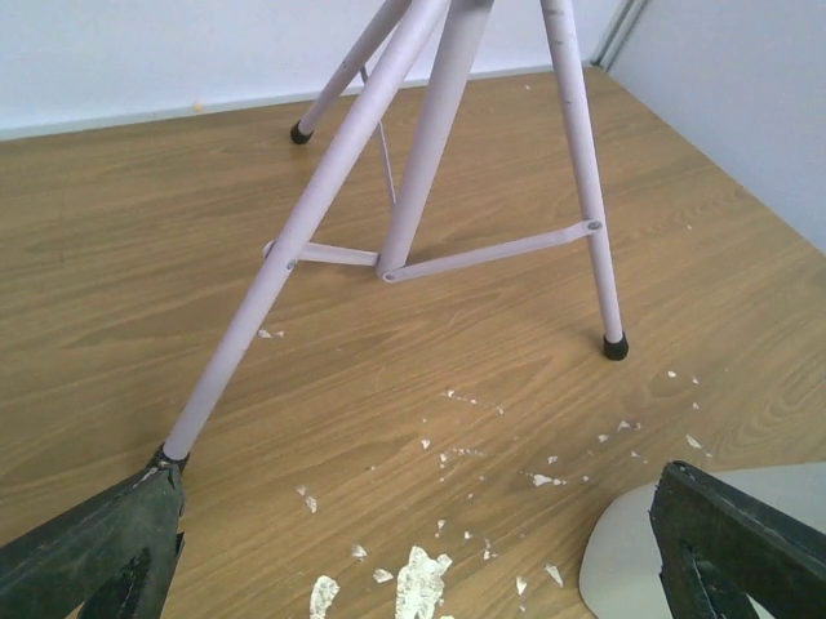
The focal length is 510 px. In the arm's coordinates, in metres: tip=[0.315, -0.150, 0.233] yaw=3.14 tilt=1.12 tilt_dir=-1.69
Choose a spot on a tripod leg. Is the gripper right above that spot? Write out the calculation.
Tripod leg: at (586, 181)
Going straight down, the gripper lands: below the picture
Gap right in the picture ≈ 0.120 m
Gap up in the picture ≈ 0.208 m
Picture right, in the arm's axes = (cos(yaw), sin(yaw)) = (cos(3.14), sin(3.14)) = (-1.000, 0.002)
Picture up, in the arm's axes = (-sin(yaw), cos(yaw)) = (-0.002, -1.000)
Move = gap right × picture right + gap up × picture up = 0.120 × (-1.000, 0.002) + 0.208 × (-0.002, -1.000) = (-0.120, -0.208) m
Target = tip + move = (0.315, -0.150) + (-0.120, -0.208) = (0.195, -0.358) m
Length of the move = √((-0.120)² + (-0.208)²) = 0.240 m
Lined up (within 0.02 m)? 0.240 ≥ 0.02, so no
